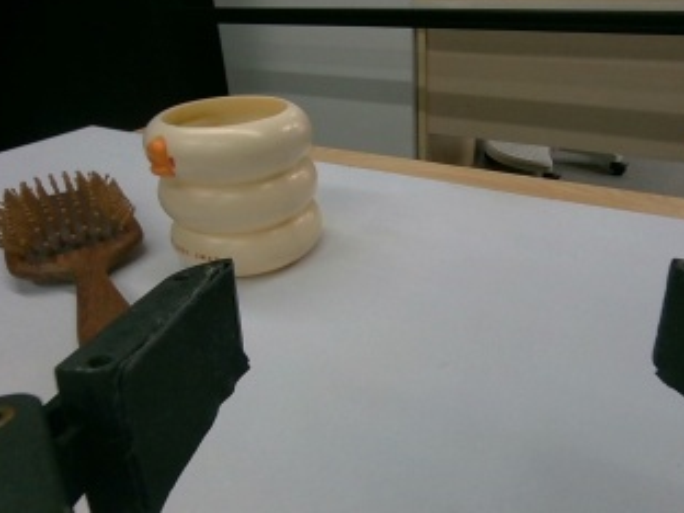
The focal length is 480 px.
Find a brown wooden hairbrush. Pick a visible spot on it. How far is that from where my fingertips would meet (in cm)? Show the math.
Where the fingertips would meet: pixel (442, 277), depth ≈ 11.2 cm
Brown wooden hairbrush: pixel (69, 231), depth ≈ 32.2 cm
Forward = object depth - fingertip depth = 32.2 - 11.2 = 21.0 cm
Right of the fingertips ≈ -23.7 cm
Down from the fingertips ≈ -1.9 cm
Distance = √(forward² + right² + down²) = √(21.0² + (-23.7)² + (-1.9)²) = 31.7 cm
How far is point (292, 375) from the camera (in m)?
0.24
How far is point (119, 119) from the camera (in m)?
1.23
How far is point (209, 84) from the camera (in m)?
1.61
